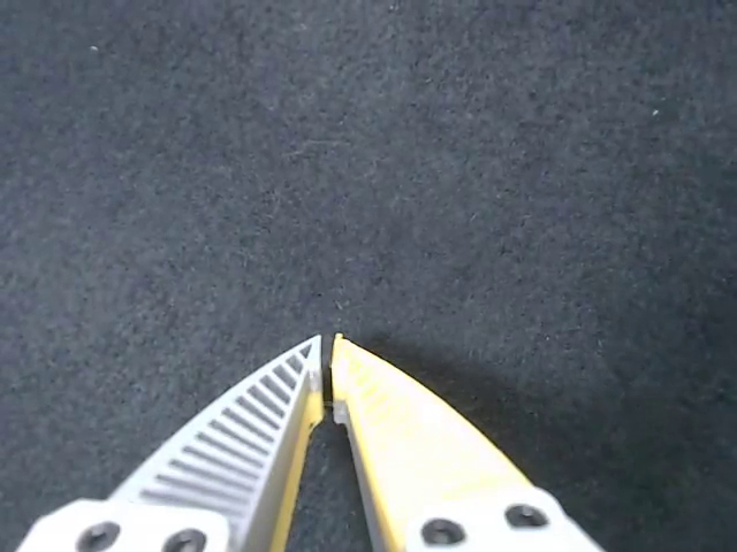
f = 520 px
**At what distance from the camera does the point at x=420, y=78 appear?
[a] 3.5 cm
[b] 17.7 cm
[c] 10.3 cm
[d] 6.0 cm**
[b]

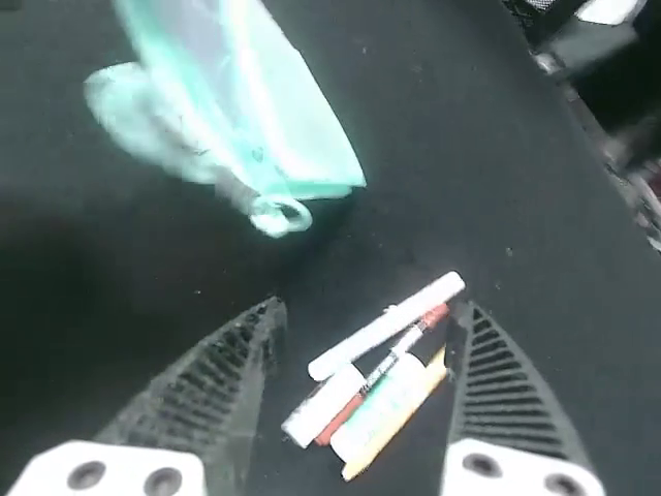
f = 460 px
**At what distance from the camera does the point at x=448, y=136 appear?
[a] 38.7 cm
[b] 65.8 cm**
[a]

